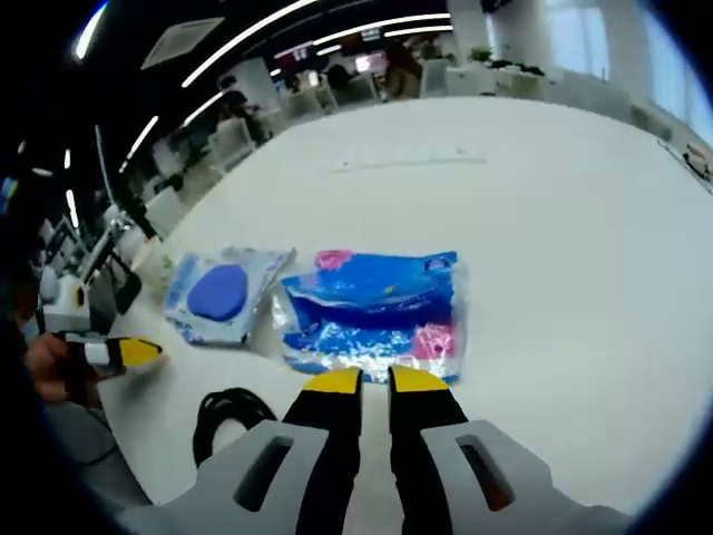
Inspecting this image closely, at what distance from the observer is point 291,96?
2.100 metres

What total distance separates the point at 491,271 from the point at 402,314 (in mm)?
84

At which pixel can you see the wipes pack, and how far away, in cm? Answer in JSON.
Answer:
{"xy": [223, 292], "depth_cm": 22.3}

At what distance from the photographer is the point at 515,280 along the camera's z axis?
0.158m

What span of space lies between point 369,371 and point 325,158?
42.1 centimetres

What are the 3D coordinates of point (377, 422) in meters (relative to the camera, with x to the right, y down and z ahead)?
(0.006, 0.098, 0.119)

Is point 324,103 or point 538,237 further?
point 324,103

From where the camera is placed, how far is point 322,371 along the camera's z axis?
15.1cm

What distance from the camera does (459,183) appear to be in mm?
265

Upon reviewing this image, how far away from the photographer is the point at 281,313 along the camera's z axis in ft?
0.551

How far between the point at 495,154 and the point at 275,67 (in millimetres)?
4002

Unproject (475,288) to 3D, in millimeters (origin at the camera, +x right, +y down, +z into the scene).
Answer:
(82, 20, 165)

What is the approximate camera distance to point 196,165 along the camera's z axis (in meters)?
3.116

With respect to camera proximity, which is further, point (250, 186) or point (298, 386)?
point (250, 186)

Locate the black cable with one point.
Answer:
(226,414)

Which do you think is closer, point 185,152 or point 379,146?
point 379,146

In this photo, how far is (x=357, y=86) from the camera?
187.0 cm

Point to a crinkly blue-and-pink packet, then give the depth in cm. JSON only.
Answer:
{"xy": [373, 312], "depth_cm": 15.2}

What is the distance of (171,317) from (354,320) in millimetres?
260

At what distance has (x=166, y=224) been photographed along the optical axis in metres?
1.192
